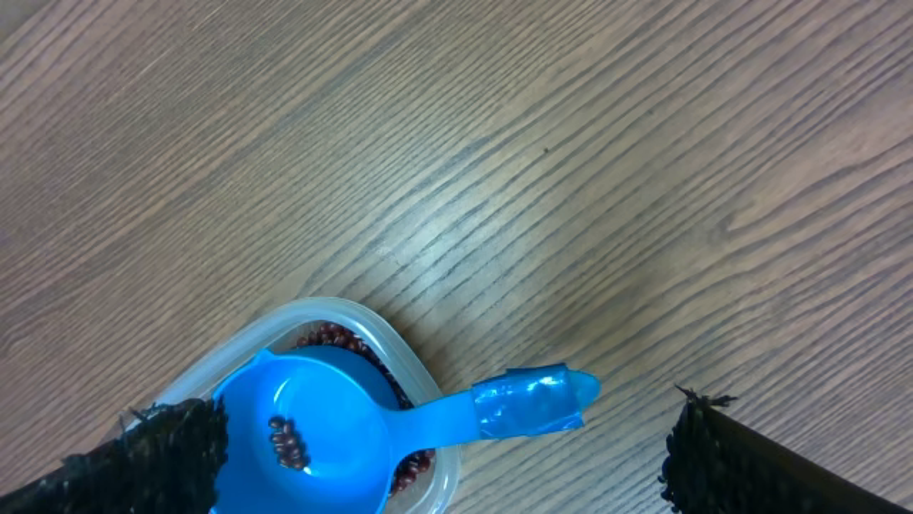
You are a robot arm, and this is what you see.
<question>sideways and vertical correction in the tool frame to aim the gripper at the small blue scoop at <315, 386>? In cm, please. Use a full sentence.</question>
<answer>The in-plane displacement from the gripper axis to the small blue scoop at <315, 386> amounts to 7.0 centimeters left and 8.6 centimeters down.</answer>
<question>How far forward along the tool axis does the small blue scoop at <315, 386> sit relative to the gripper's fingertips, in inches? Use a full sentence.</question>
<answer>Depth-wise, along the approach, the small blue scoop at <315, 386> lies in front of the fingers by 4.4 inches.</answer>
